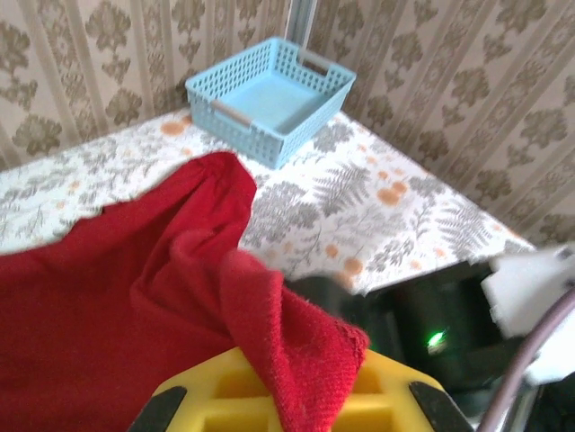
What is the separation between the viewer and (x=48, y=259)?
1.328 ft

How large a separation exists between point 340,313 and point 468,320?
0.261 ft

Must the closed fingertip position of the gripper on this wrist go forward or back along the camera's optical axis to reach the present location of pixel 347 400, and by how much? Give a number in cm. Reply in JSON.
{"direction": "back", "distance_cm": 3.4}

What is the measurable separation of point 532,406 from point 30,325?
1.954 feet

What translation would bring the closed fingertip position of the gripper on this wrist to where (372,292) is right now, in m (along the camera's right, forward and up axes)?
(0.055, 0.151, -0.019)

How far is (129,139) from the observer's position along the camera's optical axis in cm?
59.1

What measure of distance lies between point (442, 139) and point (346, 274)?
0.388 metres

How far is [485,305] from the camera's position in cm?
19.2

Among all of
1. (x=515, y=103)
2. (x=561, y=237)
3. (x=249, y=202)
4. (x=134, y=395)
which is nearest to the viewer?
(x=134, y=395)

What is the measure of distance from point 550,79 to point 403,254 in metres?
0.355

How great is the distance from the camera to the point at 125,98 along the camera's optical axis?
60.0cm

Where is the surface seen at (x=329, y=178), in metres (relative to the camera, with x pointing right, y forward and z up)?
(0.070, 0.630, 0.068)

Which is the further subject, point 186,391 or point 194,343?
point 194,343

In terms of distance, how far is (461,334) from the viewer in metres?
0.191

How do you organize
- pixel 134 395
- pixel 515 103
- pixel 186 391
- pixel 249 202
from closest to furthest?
pixel 186 391, pixel 134 395, pixel 249 202, pixel 515 103

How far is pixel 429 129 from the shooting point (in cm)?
71.6

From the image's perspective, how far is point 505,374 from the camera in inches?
6.57

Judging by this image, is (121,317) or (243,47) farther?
(243,47)

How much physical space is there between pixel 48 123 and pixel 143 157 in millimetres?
143

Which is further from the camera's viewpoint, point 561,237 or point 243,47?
point 243,47

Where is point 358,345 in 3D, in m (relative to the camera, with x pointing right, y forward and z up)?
(0.015, 0.076, -0.028)

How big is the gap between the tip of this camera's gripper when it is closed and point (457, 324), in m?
0.139

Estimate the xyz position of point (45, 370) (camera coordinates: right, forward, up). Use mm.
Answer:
(-245, 346, -153)

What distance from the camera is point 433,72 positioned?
65.5cm

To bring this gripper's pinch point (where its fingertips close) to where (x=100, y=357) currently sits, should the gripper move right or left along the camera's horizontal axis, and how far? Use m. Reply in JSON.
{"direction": "left", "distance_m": 0.201}

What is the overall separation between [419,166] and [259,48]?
16.16 inches

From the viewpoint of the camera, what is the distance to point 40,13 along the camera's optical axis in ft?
1.440
